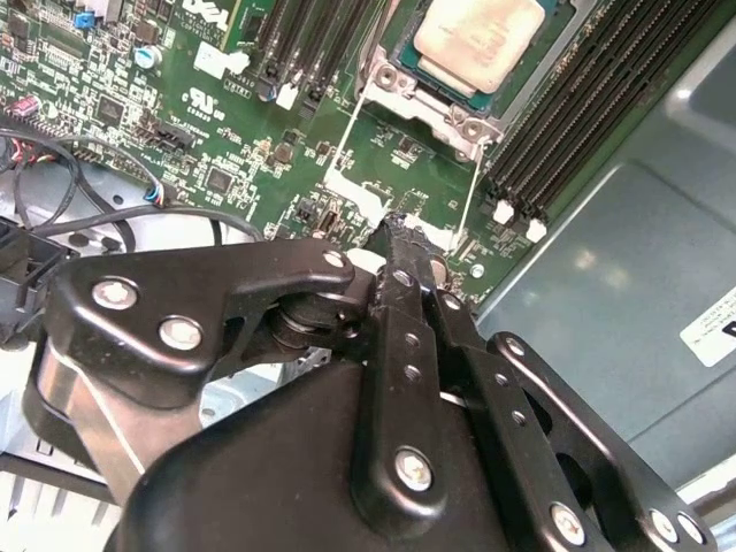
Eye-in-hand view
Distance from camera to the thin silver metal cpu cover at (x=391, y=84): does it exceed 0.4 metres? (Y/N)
N

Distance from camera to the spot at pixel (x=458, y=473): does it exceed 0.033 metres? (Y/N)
Y

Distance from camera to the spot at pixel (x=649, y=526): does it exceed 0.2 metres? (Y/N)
N

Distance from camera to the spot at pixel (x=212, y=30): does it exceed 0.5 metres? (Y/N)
N

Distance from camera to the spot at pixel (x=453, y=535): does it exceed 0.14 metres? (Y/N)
N

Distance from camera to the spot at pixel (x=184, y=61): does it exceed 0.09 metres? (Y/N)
Y

